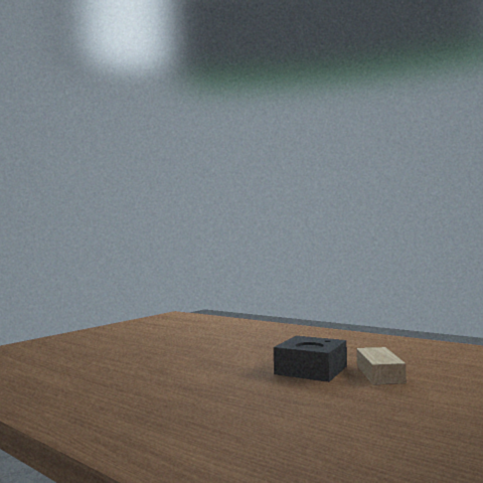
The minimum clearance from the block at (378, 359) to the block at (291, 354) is 1.3 cm.
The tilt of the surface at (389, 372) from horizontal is 90°.
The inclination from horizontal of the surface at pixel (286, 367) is 90°.
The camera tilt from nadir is 90°.
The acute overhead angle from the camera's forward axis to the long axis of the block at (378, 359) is 1°.
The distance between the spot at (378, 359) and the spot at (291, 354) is 11.1 cm.
